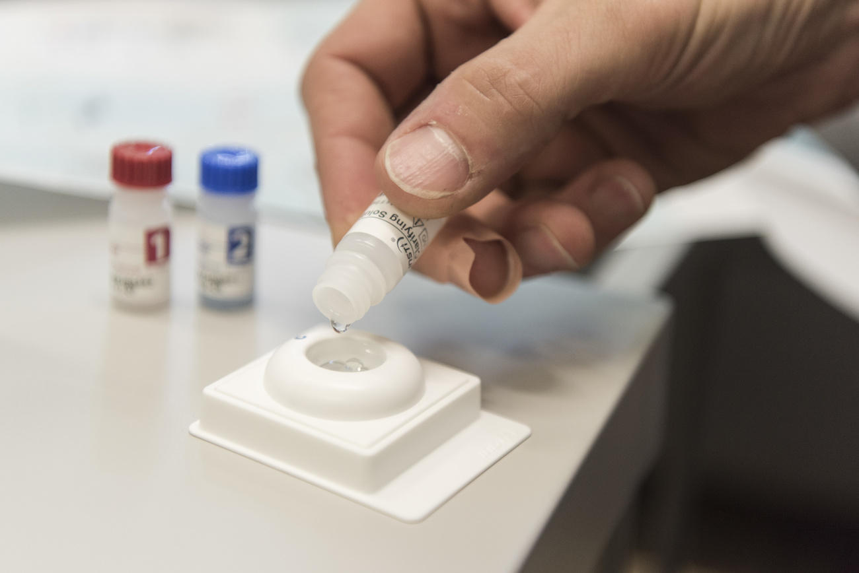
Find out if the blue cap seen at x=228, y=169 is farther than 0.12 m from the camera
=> Yep
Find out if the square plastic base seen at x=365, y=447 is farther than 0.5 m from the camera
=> Nope
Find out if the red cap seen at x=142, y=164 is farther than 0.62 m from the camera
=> Nope
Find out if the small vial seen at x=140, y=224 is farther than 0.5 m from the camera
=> Nope
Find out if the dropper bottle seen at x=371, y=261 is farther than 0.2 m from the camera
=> Yep
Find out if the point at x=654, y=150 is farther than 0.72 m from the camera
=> Nope
